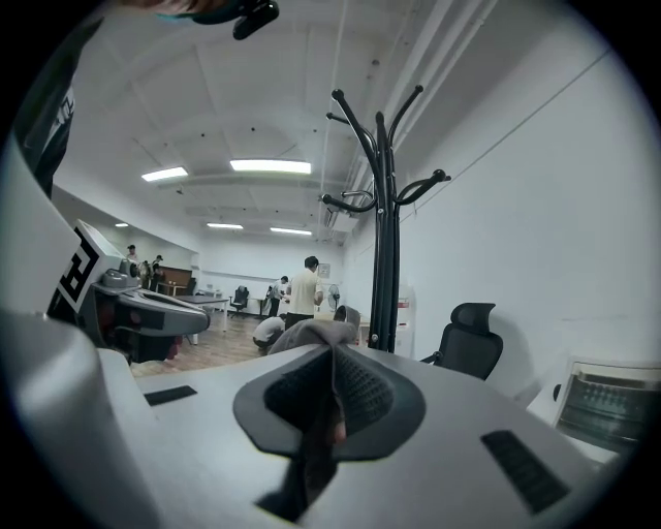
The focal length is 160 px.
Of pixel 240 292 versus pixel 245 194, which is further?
pixel 240 292

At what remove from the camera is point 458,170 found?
102.5 centimetres

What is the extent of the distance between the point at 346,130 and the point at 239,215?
14.023 ft

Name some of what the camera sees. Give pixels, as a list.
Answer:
- grey cloth (311, 336)

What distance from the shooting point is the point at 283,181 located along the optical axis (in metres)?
3.257

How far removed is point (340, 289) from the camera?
536.1 cm

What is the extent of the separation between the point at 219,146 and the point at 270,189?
61.61 inches

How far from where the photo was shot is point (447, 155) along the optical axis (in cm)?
112.5

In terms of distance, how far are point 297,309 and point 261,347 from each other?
55.17 inches

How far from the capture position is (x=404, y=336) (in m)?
1.472

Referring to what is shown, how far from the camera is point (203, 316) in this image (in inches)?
5.70

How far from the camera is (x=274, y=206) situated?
434.3 cm

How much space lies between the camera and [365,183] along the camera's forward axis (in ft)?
7.512

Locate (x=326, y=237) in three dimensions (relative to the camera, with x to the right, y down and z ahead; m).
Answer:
(-0.278, -1.071, 5.405)

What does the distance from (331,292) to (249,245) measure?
335.5 cm

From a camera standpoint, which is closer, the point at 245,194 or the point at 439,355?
the point at 439,355

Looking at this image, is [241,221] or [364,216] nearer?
[364,216]

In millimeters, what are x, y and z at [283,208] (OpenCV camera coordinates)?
(-1559, -1807, 4448)
